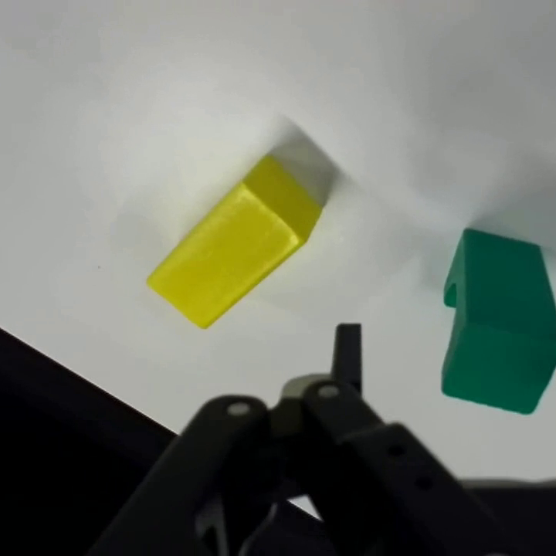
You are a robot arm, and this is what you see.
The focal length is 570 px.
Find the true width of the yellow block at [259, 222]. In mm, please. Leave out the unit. 28
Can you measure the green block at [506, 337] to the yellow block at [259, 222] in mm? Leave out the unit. 87
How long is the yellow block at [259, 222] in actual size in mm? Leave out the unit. 64
